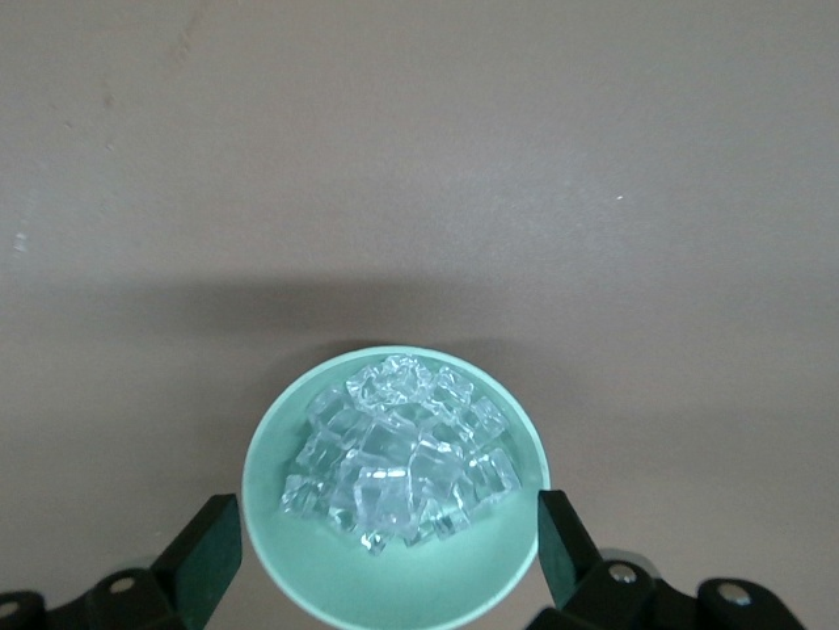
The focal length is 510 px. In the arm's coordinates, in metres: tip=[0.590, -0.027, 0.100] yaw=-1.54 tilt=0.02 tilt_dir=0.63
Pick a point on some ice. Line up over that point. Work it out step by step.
Ice: pixel (400, 453)
Where the gripper would land: (399, 430)
Error right in the image ≈ 0.000 m
Error up in the image ≈ -0.011 m
Image right, in the arm's axes = (cos(yaw), sin(yaw)) = (cos(-1.54), sin(-1.54)) = (0.031, -1.000)
Image up, in the arm's axes = (-sin(yaw), cos(yaw)) = (1.000, 0.031)
Move = error right × image right + error up × image up = 0.000 × (0.031, -1.000) + (-0.011) × (1.000, 0.031) = (-0.011, 0.000) m
New position = tip + move = (0.590, -0.027) + (-0.011, 0.000) = (0.579, -0.027) m
Distance to move = √((-0.011)² + 0.000²) = 0.011 m
Already lined up (within 0.02 m)? 0.011 < 0.02, so yes
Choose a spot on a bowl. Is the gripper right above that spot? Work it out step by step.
Bowl: pixel (393, 583)
Where the gripper would land: (399, 430)
Error right in the image ≈ -0.004 m
Error up in the image ≈ -0.074 m
Image right, in the arm's axes = (cos(yaw), sin(yaw)) = (cos(-1.54), sin(-1.54)) = (0.031, -1.000)
Image up, in the arm's axes = (-sin(yaw), cos(yaw)) = (1.000, 0.031)
Move = error right × image right + error up × image up = -0.004 × (0.031, -1.000) + (-0.074) × (1.000, 0.031) = (-0.074, 0.002) m
New position = tip + move = (0.590, -0.027) + (-0.074, 0.002) = (0.516, -0.025) m
Distance to move = √((-0.074)² + 0.002²) = 0.074 m
Lined up (within 0.02 m)? 0.074 ≥ 0.02, so no
